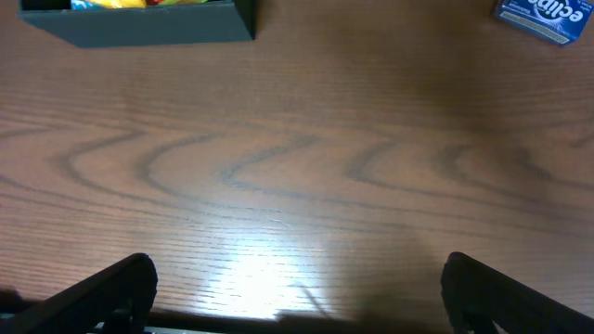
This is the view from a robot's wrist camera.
1. Let me know the depth of the surface at 136,251. Reply in plain English.
Its depth is about 336 mm.
2. How far does the camera sit from the surface at 399,160? Reply in plain English.
Roughly 315 mm.
3. distance from camera to the surface at 493,78? Reply in plain English.
The camera is 309 mm from the surface at 493,78.
4. What's the depth to the surface at 492,104? Reply in plain English.
About 309 mm from the camera.
5. What's the depth of the surface at 448,144 in this frame? Reply in plain English.
Its depth is about 311 mm.
